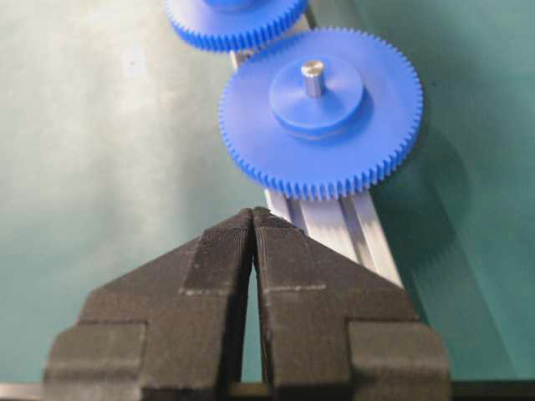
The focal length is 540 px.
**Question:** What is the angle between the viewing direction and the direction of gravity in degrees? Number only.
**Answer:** 31

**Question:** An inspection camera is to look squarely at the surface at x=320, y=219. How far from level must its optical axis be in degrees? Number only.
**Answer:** 87

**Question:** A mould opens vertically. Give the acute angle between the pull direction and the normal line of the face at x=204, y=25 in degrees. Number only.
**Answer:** 1

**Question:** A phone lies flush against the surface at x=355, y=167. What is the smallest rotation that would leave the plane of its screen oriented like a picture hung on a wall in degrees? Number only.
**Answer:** 87

